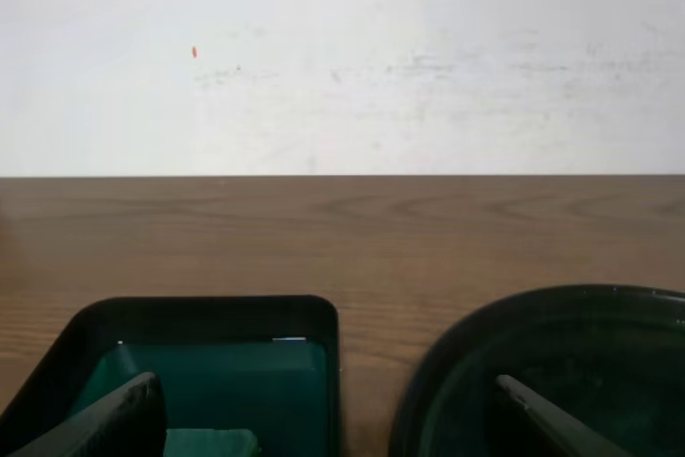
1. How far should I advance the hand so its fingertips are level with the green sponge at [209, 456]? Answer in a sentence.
The approach depth from the fingertips to the green sponge at [209, 456] is about 8.5 cm.
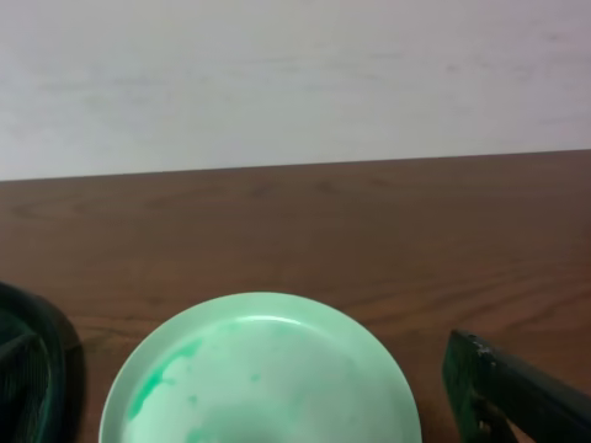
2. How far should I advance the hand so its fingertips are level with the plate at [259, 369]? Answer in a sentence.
The approach depth from the fingertips to the plate at [259, 369] is about 14.0 cm.
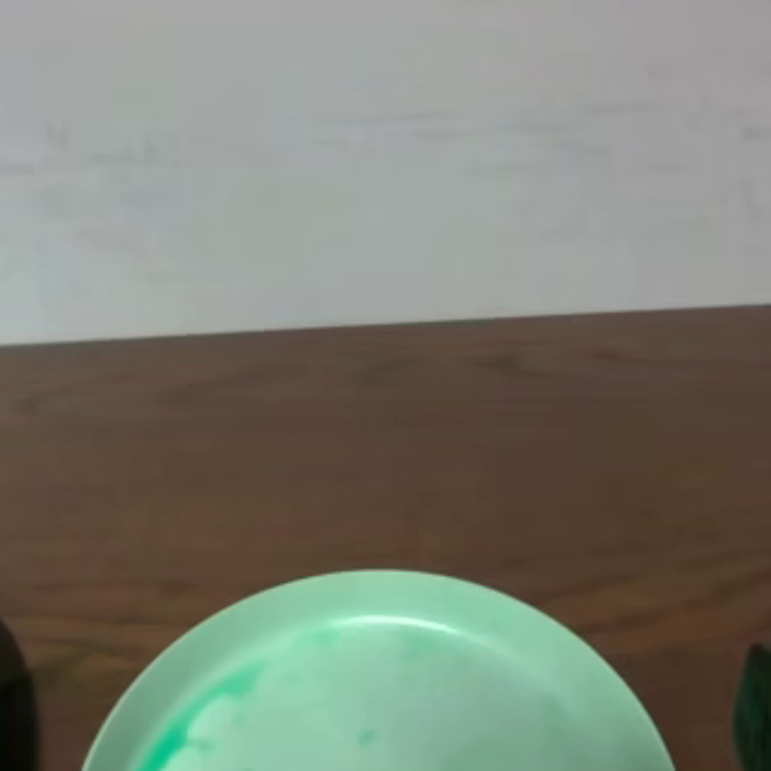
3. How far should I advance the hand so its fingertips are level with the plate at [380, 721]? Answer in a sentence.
The approach depth from the fingertips to the plate at [380, 721] is about 14.0 cm.
